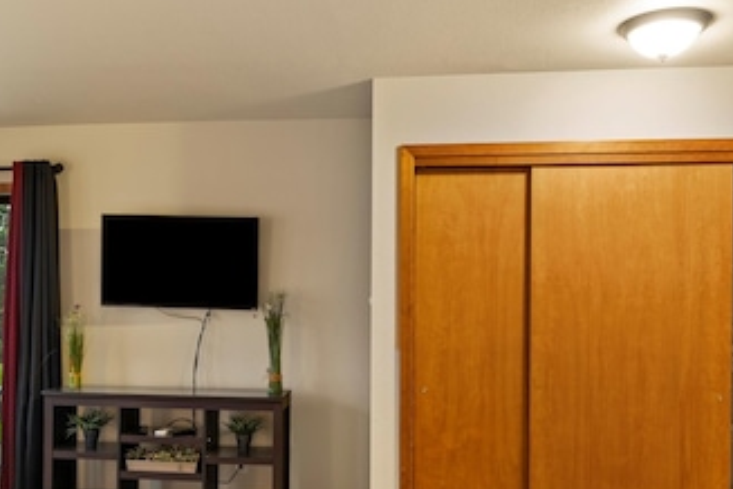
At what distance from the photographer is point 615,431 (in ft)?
11.0

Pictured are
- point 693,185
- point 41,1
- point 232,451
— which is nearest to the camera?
point 41,1

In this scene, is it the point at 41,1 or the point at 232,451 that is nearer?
the point at 41,1

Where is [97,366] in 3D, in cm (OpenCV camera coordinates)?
(-170, 78, 454)

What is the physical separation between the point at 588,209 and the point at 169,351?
2603 mm

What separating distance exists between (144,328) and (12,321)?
0.80 m

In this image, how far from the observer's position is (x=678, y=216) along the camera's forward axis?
3414 mm

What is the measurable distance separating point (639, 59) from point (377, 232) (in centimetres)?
138

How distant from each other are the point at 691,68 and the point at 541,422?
5.73 ft

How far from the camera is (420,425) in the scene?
3513 mm

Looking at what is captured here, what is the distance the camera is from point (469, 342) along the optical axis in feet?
11.6

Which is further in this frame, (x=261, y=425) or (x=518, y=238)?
(x=261, y=425)

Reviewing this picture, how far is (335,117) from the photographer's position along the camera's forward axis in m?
4.43

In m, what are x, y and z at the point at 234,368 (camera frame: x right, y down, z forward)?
(-0.81, 0.77, 4.44)

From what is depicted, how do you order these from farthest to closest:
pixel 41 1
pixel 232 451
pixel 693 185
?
pixel 232 451
pixel 693 185
pixel 41 1

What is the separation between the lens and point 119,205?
4600mm

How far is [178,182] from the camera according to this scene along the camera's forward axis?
457 cm

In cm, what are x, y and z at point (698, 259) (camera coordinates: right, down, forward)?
(149, 8, 339)

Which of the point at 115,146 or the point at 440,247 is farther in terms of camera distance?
the point at 115,146

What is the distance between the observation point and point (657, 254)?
3.41 m

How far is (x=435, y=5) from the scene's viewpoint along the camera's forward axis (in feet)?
9.00

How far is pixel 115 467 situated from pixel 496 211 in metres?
2.77

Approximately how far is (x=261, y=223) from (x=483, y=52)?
181cm
